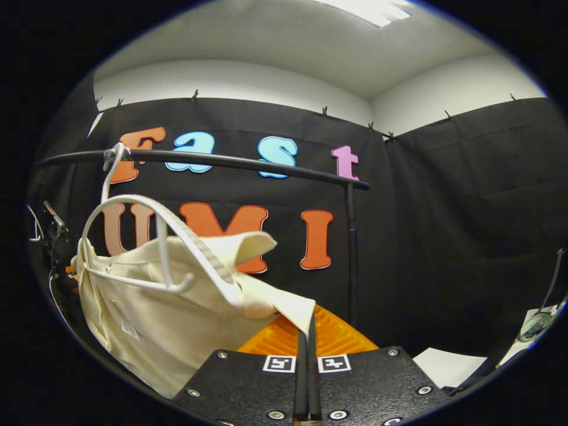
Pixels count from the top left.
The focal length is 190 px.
Input: Calculate the distance from the black rail near (x=232, y=162) to the point at (x=360, y=107). I need it in inches. Roughly is fine. Say it as you would aloud.
Output: one hundred five inches
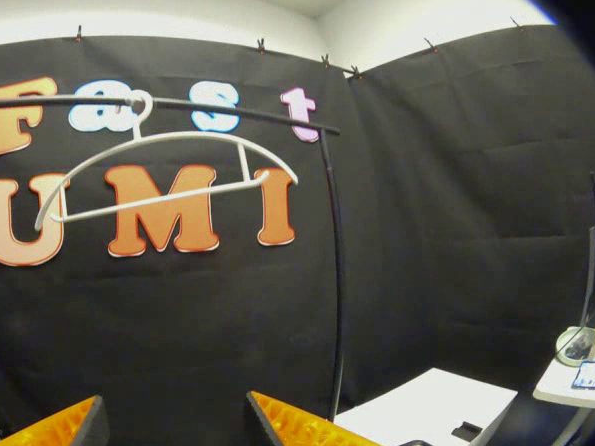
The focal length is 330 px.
Input: Calculate the distance from the point at (x=387, y=321) to the point at (x=207, y=415). I need it in inches. Roughly is fine. Say it as you would aloud.
Output: thirty-eight inches
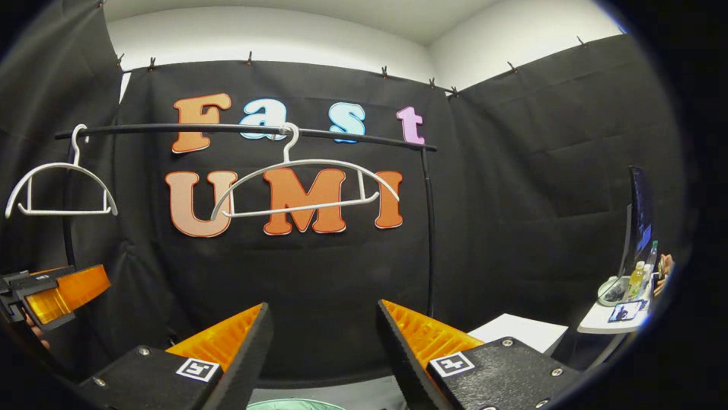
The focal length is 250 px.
Input: Calculate the distance from the point at (x=385, y=29) to the point at (x=239, y=94). I need it in inches. Roughly is fine. Say it as you would aloud.
Output: eighty-nine inches
